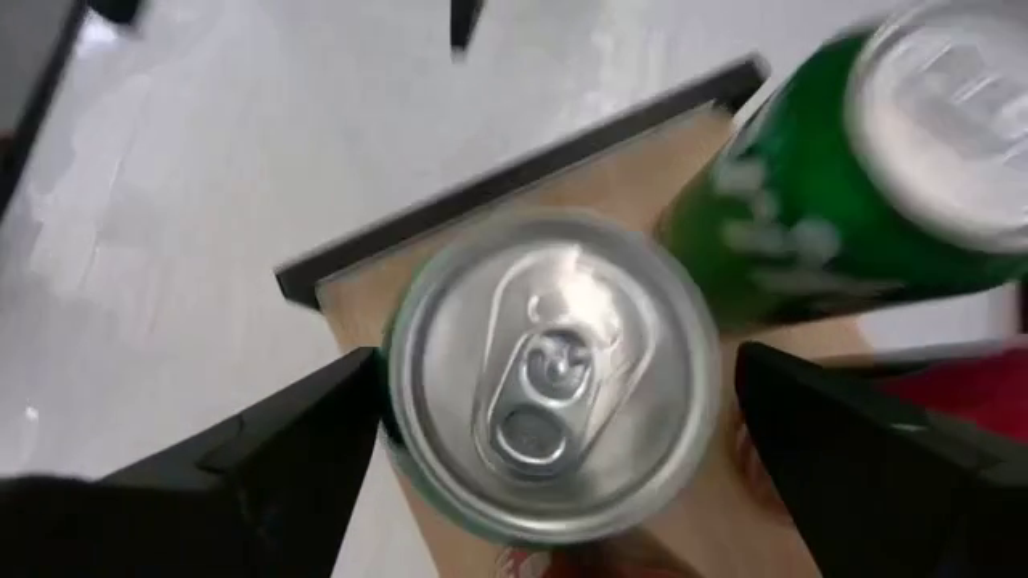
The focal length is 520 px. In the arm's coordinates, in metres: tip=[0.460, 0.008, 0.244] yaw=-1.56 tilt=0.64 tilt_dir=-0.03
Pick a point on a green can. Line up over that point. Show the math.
Green can: at (554, 373)
Where the gripper would land: (559, 377)
Error right in the picture ≈ -0.004 m
Error up in the picture ≈ -0.003 m
Picture right, in the arm's axes = (cos(yaw), sin(yaw)) = (cos(-1.56), sin(-1.56)) = (0.011, -1.000)
Picture up, in the arm's axes = (-sin(yaw), cos(yaw)) = (1.000, 0.011)
Move = error right * picture right + error up * picture up = -0.004 * (0.011, -1.000) + (-0.003) * (1.000, 0.011) = (-0.003, 0.004) m
Target = tip + move = (0.460, 0.008) + (-0.003, 0.004) = (0.457, 0.012) m
Length of the move = sqrt((-0.003)^2 + 0.004^2) = 0.005 m
Already lined up (within 0.02 m)? 0.005 < 0.02, so yes
